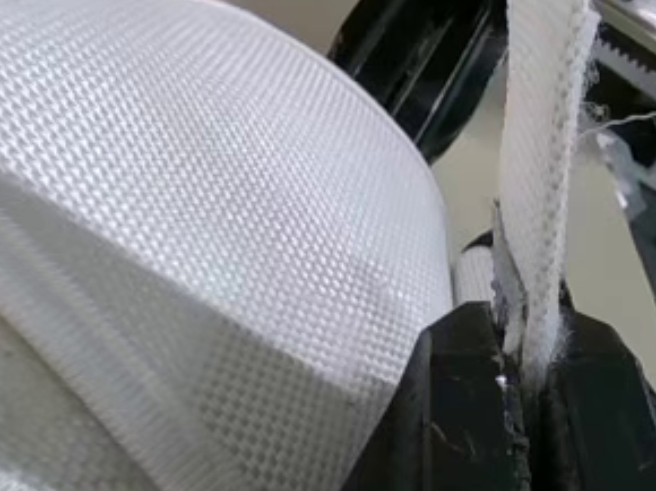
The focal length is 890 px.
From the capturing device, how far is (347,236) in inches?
4.70

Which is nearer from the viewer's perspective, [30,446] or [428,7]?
[30,446]

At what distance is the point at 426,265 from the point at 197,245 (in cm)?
4.2

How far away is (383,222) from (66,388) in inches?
2.25

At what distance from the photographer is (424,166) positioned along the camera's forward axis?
152mm

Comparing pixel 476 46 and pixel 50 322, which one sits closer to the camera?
pixel 50 322

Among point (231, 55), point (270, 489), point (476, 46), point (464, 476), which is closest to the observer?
point (464, 476)

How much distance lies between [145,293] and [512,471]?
0.149ft

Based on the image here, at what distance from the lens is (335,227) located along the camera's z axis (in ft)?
0.390

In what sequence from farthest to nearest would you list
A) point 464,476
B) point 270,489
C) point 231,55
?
point 231,55 > point 270,489 > point 464,476

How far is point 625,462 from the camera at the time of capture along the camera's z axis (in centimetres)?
6.3

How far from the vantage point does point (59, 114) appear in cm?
10.2

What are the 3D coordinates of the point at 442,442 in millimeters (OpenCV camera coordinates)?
(9, 15, 65)

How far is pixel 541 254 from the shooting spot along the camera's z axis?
0.252ft

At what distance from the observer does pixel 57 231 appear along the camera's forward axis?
98 mm

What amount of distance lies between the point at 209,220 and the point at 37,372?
0.027 meters

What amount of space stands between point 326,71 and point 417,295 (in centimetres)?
4.4

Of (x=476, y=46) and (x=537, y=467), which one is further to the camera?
(x=476, y=46)

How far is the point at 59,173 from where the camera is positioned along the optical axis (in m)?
0.098

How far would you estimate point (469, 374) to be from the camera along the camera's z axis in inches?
2.85

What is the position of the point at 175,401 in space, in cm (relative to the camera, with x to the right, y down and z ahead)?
(-1.4, 1.5, 8.5)

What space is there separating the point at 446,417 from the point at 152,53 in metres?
0.072

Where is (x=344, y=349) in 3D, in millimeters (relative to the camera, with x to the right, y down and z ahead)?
(2, 12, 101)
